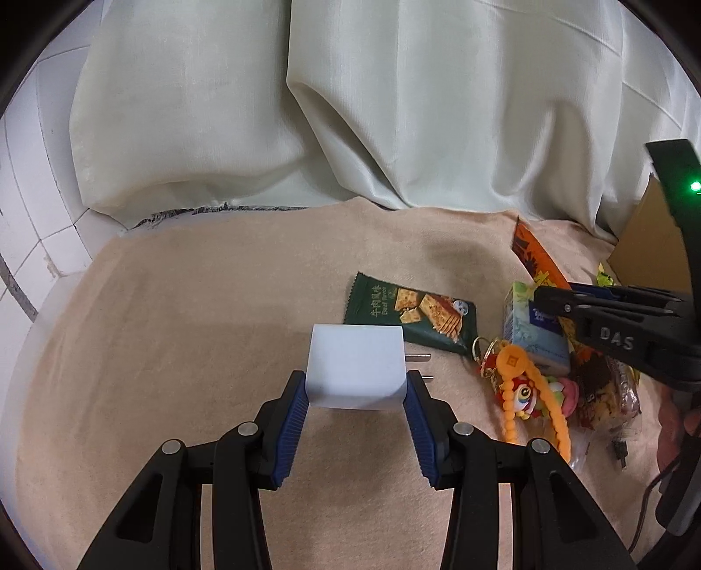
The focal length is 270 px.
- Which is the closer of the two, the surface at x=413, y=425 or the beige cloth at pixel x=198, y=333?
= surface at x=413, y=425
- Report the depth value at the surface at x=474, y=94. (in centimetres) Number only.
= 21.1
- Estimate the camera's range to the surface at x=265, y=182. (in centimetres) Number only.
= 29.5
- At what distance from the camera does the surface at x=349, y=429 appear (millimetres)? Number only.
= 140
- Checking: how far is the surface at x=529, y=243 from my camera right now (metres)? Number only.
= 0.187
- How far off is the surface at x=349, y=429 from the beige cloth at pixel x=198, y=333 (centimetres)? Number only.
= 12.9
